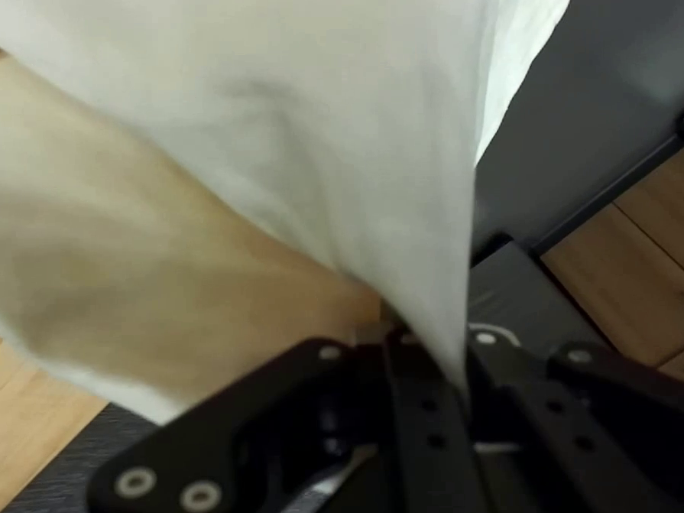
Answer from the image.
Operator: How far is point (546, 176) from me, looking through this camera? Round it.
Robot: The depth is 6ft.
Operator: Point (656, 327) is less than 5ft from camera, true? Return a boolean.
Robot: false
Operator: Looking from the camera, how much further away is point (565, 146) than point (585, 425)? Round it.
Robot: 6ft, approximately.
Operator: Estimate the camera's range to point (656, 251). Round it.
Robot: Roughly 6ft from the viewpoint.
